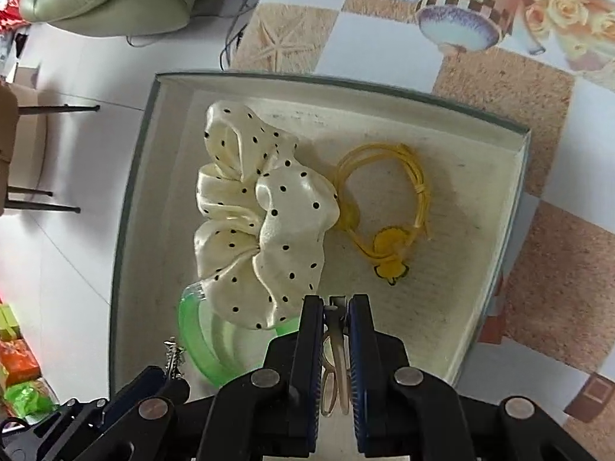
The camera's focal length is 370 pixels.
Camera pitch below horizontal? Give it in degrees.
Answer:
62
